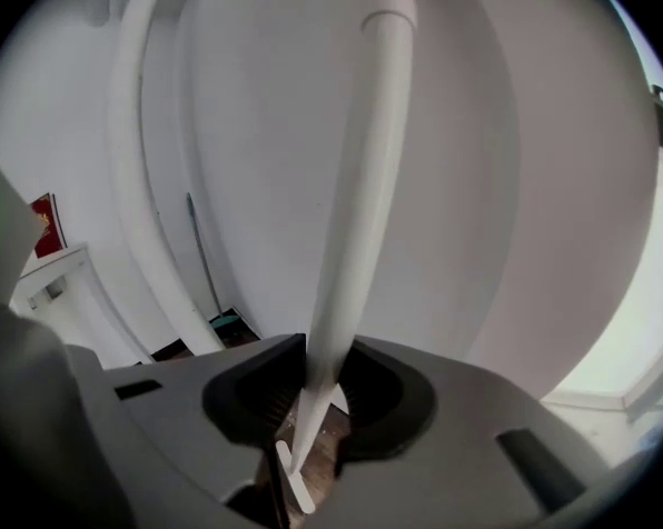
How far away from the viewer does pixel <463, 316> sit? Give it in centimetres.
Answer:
Roughly 10.3 centimetres.
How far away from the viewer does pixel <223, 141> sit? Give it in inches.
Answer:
Approximately 8.9 inches.
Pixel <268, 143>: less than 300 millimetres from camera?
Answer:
Yes
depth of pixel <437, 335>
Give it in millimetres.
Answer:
Roughly 125 millimetres from the viewpoint.
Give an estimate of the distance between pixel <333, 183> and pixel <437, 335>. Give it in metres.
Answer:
It's about 0.155 metres.
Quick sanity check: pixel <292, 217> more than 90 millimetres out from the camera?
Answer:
Yes
